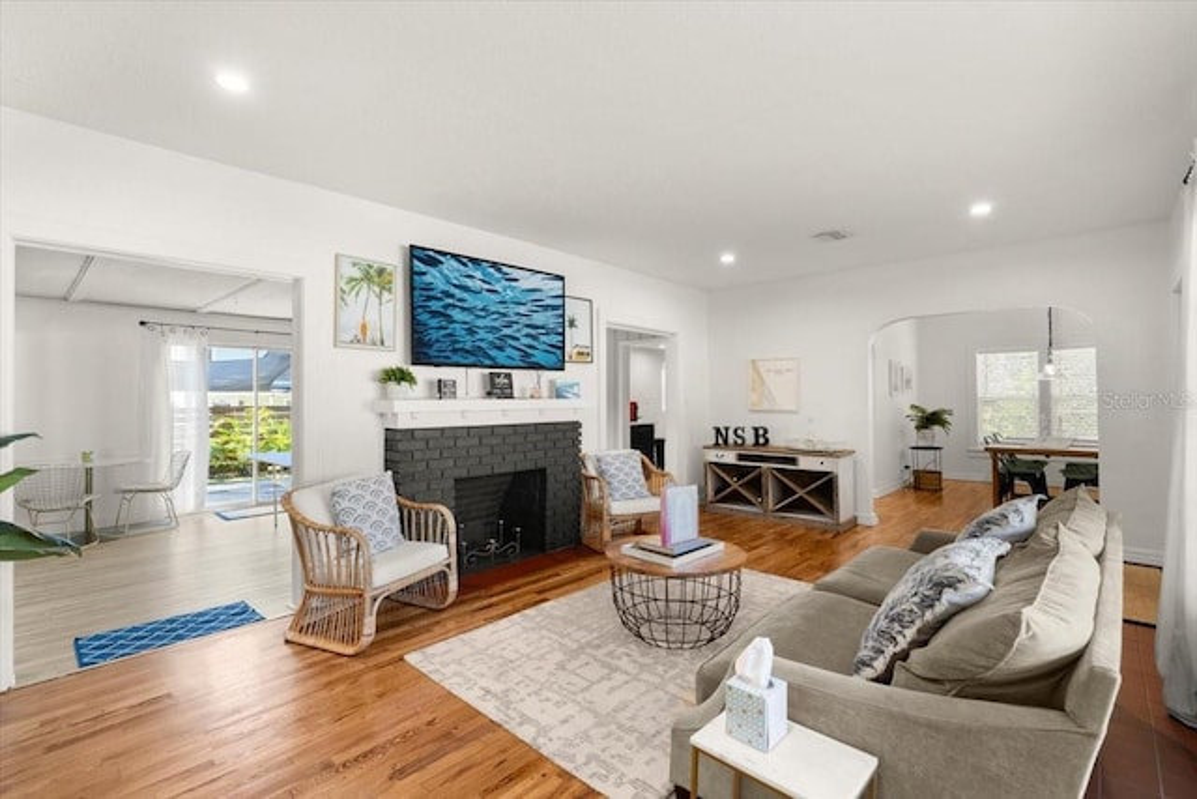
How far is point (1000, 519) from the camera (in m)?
2.419
